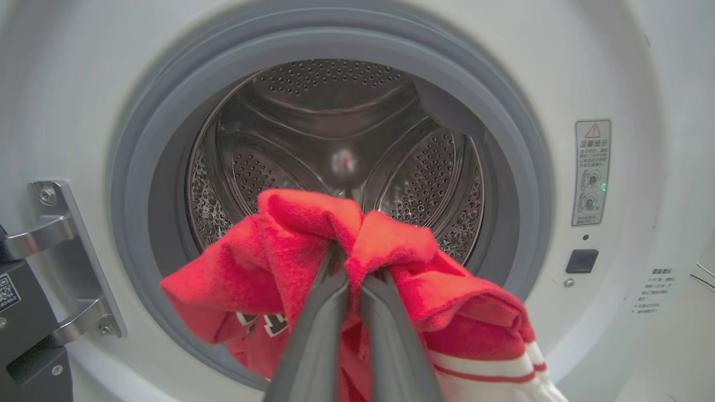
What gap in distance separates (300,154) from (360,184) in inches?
4.61

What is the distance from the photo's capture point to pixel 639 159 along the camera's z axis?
0.17m

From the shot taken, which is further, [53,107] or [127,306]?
[127,306]

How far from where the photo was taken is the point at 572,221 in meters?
0.20

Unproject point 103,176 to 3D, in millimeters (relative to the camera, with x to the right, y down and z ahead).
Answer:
(-160, -16, 169)

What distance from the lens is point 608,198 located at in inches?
7.49

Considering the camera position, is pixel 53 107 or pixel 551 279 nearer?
pixel 53 107

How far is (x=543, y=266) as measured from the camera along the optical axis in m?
0.21

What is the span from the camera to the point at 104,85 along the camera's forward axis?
0.15 m

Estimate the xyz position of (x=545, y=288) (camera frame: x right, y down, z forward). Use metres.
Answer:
(0.150, 0.070, 0.220)

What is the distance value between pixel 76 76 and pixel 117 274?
13.4cm

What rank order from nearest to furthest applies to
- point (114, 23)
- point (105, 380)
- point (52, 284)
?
point (114, 23)
point (52, 284)
point (105, 380)

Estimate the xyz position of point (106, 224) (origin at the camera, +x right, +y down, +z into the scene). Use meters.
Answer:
(-0.169, 0.016, 0.181)

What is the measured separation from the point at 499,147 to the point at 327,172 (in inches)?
13.89

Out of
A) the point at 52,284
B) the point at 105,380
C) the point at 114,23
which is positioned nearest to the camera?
the point at 114,23

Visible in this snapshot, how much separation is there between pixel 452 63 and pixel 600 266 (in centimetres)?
19.7

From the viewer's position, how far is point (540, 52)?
0.493ft

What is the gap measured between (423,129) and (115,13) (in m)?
0.41

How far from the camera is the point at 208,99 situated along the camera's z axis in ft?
0.52

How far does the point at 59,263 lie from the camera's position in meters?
0.18

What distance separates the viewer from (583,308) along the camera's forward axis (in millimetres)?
225

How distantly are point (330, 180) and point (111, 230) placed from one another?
1.131 ft

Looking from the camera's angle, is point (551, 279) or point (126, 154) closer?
point (126, 154)
